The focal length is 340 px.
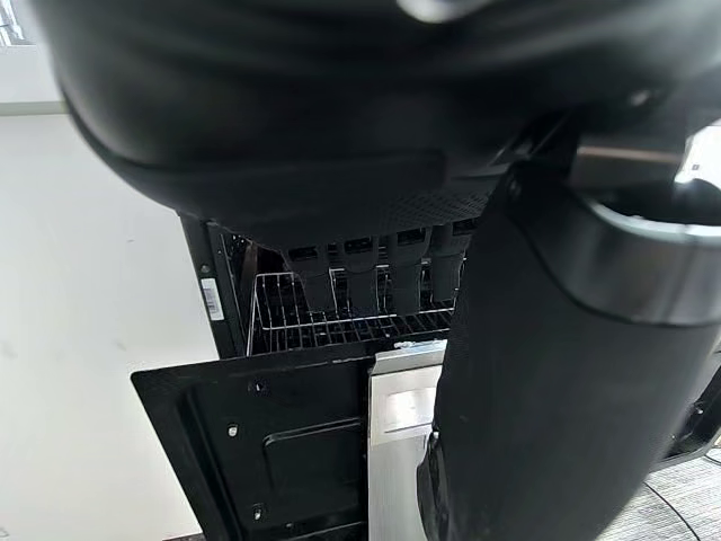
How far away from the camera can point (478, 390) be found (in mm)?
71

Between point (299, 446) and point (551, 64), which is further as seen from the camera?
point (299, 446)

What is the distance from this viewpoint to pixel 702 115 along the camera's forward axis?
4.9 centimetres

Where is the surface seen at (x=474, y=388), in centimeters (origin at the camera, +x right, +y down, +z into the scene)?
(2.1, 2.2, 7.2)

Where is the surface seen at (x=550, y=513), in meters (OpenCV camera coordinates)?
(0.034, 0.045, 0.067)

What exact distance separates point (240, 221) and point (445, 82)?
0.046 m

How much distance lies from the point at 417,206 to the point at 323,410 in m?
0.258

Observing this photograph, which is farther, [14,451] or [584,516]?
[14,451]

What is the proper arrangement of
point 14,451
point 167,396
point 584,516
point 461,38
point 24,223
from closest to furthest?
point 461,38, point 584,516, point 167,396, point 24,223, point 14,451

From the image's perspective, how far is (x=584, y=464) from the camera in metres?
0.061

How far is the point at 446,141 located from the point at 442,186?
0.012 m

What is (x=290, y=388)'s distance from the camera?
0.903 ft

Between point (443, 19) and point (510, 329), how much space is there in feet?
0.159

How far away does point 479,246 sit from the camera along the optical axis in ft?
0.221

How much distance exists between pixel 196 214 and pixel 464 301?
0.187ft

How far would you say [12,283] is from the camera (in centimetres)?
44.3

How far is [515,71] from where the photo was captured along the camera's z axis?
48 millimetres

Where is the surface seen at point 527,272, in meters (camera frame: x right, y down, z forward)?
(0.025, -0.002, 0.057)

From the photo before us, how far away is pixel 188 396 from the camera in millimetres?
266

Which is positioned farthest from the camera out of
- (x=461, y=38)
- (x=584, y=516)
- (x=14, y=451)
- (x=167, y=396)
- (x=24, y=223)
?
(x=14, y=451)

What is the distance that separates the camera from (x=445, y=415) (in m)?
0.083

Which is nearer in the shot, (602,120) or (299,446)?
(602,120)
